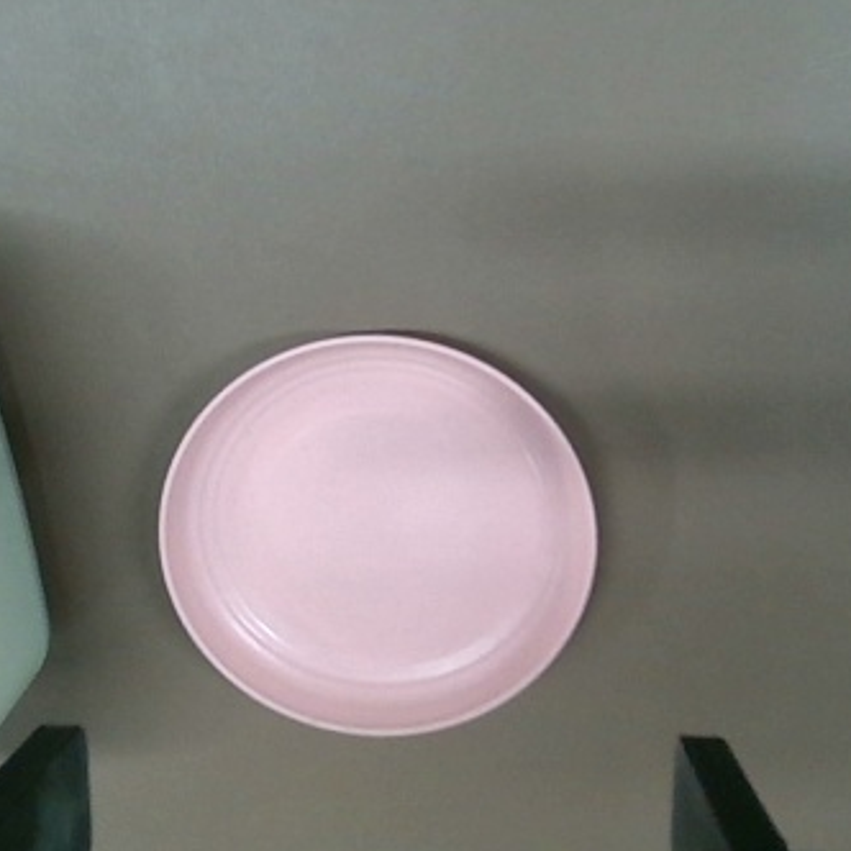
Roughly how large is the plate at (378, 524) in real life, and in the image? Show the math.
True span ≈ 20.2 cm
Edge pixels: (160, 535), (595, 535)
Apparent span = 595 - 160 = 435 px
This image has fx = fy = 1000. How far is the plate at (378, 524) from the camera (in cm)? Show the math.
Depth = focal length * true span / apparent span = 1000 * 20.2 / 435 = 46.4 cm
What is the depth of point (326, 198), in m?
0.430
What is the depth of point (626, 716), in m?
0.505
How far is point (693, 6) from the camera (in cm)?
40.5
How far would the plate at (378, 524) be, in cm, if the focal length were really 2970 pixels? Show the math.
Depth = focal length * true span / apparent span = 2970 * 20.2 / 435 = 137.9 cm
